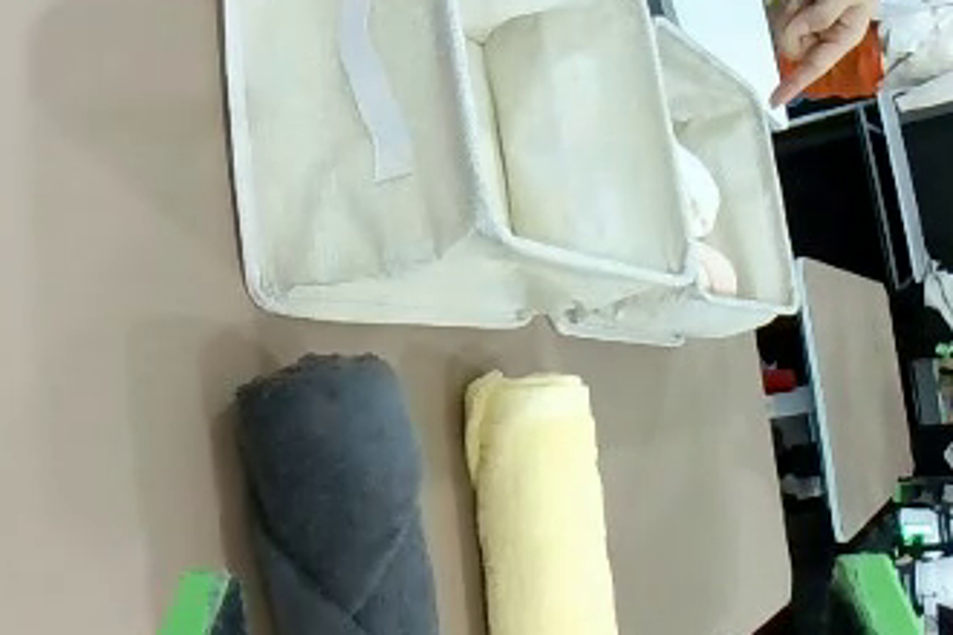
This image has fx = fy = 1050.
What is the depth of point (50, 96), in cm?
39.4
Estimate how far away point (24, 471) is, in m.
0.354
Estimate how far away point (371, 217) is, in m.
0.470
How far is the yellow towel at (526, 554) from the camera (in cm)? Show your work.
True span ≈ 7.3 cm
Edge pixels: (482, 558), (606, 547)
Apparent span = √((606 − 482)² + (558 − 547)²) = 124 px
Distance = focal length × true span / apparent span = 1050 × 7.3 / 124 = 61.8 cm
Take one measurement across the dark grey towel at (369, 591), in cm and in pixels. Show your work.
True span ≈ 7.1 cm
Edge pixels: (272, 613), (430, 579)
Apparent span = √((430 − 272)² + (613 − 579)²) = 162 px
